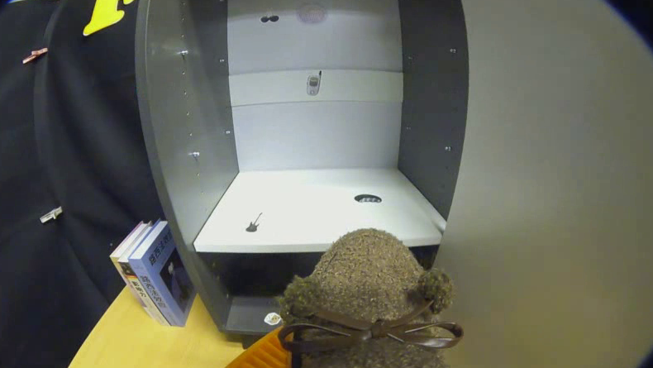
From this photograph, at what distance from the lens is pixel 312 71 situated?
499 millimetres

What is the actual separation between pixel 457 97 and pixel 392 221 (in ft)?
0.735

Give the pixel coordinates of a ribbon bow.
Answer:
(371,333)

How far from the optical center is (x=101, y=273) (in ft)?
2.501

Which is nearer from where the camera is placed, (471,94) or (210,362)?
(471,94)

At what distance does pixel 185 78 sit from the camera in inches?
11.97

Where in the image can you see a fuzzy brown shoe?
(369, 298)

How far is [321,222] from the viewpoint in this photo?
15.15 inches

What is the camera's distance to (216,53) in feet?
1.338

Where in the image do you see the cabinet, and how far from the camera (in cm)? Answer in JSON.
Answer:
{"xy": [307, 107], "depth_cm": 53.2}

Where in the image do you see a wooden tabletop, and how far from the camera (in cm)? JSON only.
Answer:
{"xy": [150, 365], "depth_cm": 34.3}

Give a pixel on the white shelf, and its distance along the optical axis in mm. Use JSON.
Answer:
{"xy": [314, 212], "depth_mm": 413}

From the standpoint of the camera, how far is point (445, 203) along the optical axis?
38.3cm

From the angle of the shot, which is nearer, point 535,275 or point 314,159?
point 535,275

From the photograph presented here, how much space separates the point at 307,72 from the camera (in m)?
0.499

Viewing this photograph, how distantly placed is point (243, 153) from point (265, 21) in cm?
33.2

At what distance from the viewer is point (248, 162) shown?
575mm

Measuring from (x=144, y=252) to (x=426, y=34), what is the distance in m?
0.658

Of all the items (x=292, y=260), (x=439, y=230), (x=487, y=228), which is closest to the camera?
(x=487, y=228)

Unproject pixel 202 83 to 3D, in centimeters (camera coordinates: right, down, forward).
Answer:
(-18.7, -18.4, 36.1)

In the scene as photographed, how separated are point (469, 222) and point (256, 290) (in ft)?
1.286

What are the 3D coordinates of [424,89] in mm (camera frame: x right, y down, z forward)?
(168, -189, 421)
